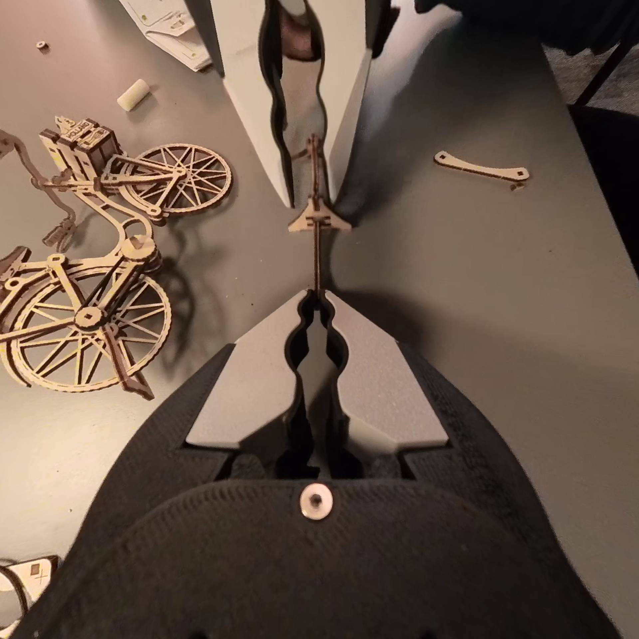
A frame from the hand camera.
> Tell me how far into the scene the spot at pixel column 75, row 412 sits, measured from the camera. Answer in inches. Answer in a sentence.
The spot at pixel column 75, row 412 lies at roughly 5.9 inches from the camera.
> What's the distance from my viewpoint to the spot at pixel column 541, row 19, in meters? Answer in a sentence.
Measured from the camera, the spot at pixel column 541, row 19 is 0.194 meters away.
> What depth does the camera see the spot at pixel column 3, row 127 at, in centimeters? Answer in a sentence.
The camera is separated from the spot at pixel column 3, row 127 by 23.3 centimeters.
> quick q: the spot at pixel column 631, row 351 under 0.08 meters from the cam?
nope
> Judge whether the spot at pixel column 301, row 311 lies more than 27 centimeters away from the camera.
nope
